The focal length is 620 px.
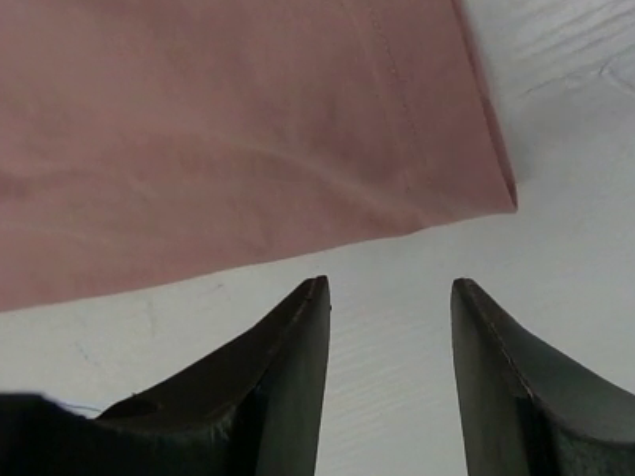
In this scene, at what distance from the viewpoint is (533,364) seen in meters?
0.092

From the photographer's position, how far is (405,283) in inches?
7.97

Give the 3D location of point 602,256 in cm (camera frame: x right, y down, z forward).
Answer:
(8.8, 0.6, 18.4)

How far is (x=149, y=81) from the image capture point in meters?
0.177

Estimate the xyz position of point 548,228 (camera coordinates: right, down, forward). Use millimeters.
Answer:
(70, -3, 182)

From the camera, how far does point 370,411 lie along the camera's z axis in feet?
0.784

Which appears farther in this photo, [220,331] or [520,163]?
[220,331]

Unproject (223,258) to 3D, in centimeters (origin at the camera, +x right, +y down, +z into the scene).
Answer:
(-3.0, 0.7, 20.8)

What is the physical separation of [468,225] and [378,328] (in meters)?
0.052

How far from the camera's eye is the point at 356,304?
211 mm

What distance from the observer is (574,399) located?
7.8 cm

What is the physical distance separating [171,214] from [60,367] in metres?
0.094

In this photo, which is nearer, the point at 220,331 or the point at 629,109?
the point at 629,109

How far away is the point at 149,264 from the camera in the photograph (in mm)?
214

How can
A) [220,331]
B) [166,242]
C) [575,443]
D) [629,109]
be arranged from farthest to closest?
[220,331]
[166,242]
[629,109]
[575,443]

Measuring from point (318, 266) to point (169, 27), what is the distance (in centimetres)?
8.4

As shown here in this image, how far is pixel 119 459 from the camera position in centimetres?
4.7

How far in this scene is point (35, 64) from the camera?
0.592 feet

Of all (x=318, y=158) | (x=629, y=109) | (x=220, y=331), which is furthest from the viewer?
(x=220, y=331)

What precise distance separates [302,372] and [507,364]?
0.035m

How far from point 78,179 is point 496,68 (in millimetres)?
129

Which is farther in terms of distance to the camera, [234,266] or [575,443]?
[234,266]

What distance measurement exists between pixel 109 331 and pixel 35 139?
7.7 centimetres
